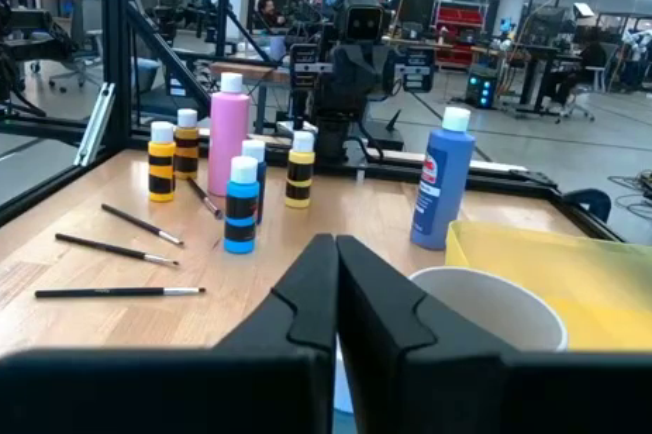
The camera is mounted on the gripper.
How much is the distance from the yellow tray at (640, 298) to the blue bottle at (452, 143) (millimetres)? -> Estimated: 235 mm.
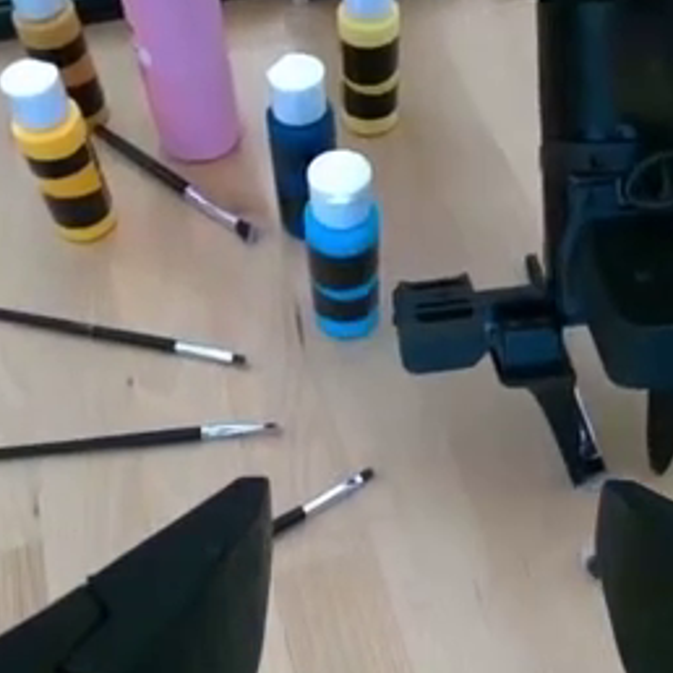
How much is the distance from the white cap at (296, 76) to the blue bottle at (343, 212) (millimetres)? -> Estimated: 78 mm.
